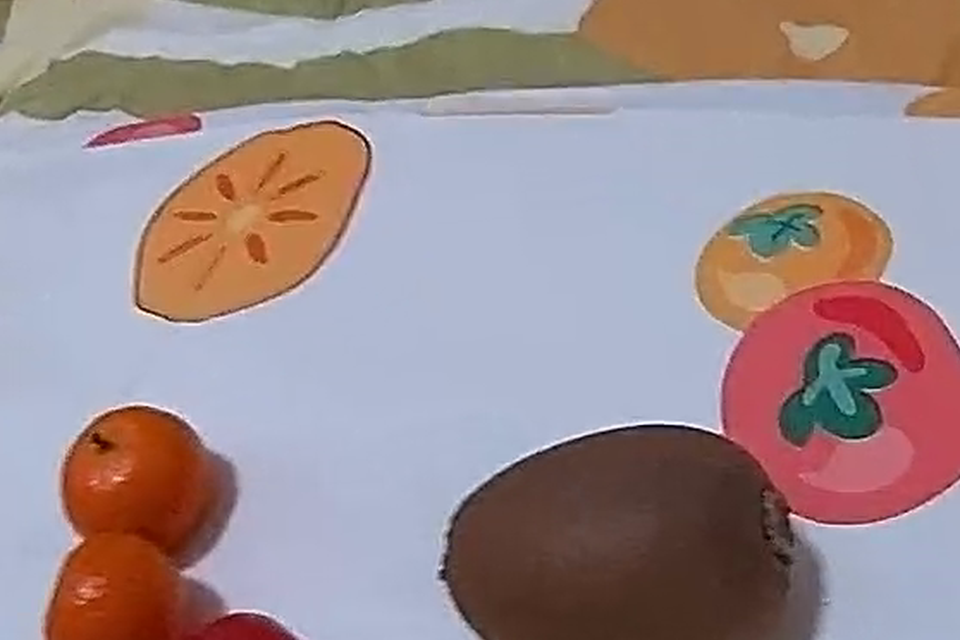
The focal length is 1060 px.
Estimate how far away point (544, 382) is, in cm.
25.0
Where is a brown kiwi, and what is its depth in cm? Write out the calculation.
Position in the image: (628, 554)
Endpoints: (447, 589), (792, 531)
Size in the image = √((792 - 447)² + (589 - 531)²) = 350 px
True size ≈ 6.5 cm
Depth = focal length · true size / size in the image = 1060 · 6.5 / 350 = 19.7 cm
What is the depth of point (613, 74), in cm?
57.8
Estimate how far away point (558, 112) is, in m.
0.309
